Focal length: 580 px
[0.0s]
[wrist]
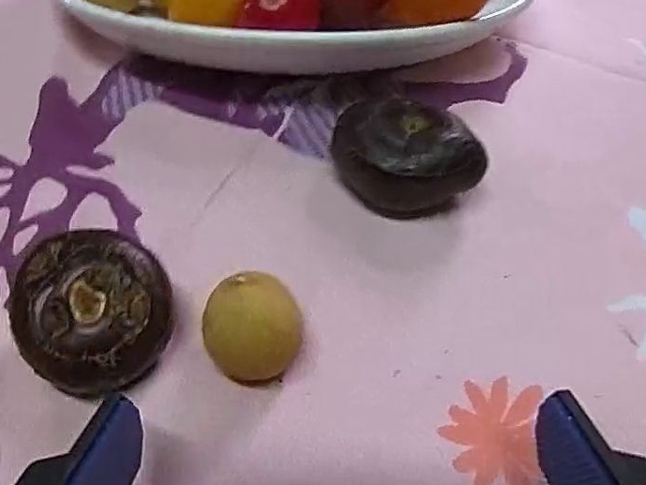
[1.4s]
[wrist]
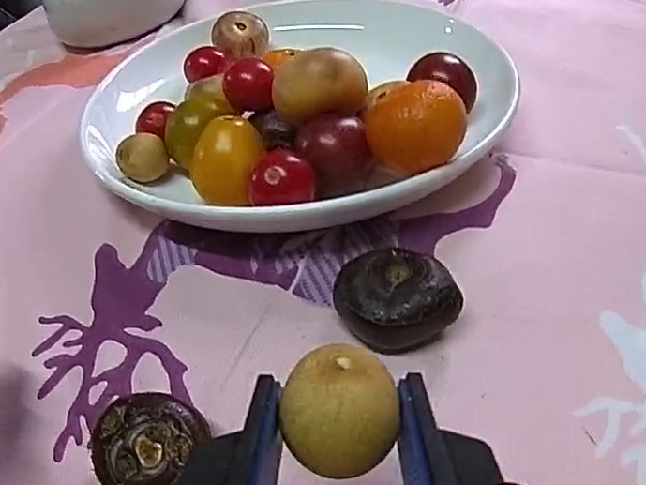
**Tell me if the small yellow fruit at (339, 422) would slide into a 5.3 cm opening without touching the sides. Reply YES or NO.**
YES

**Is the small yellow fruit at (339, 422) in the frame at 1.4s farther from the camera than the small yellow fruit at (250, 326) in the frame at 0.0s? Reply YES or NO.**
NO

